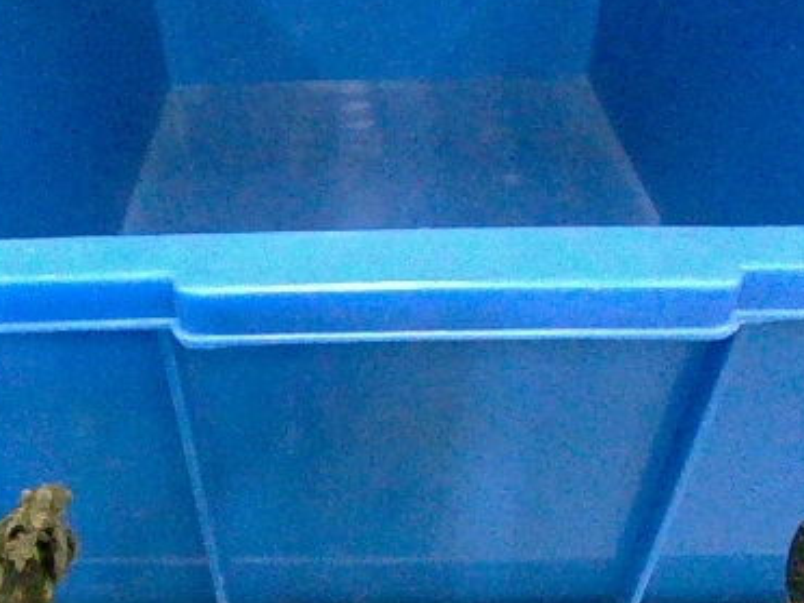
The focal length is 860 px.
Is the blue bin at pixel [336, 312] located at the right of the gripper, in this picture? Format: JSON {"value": false}
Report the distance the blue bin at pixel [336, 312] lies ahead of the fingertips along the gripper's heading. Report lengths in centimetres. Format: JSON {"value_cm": 7.9}
